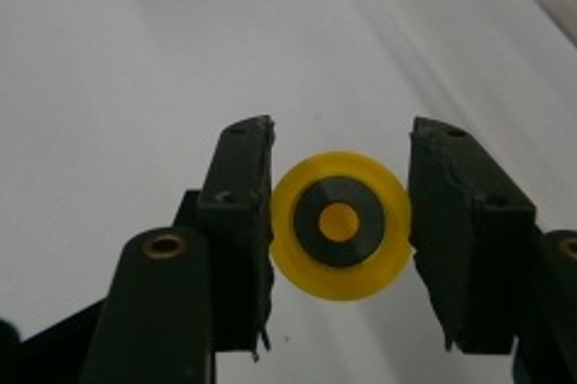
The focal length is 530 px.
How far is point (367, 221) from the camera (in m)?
0.09
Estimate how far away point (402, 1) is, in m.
0.21
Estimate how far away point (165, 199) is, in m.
0.18
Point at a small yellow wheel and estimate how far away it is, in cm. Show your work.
Position in the image: (341, 204)
Opposite edges: (341, 152), (341, 299)
Size in pixels = 299 - 152 = 147 px
Actual size ≈ 2.4 cm
Distance = focal length · actual size / size in pixels = 530 · 2.4 / 147 = 8.7 cm
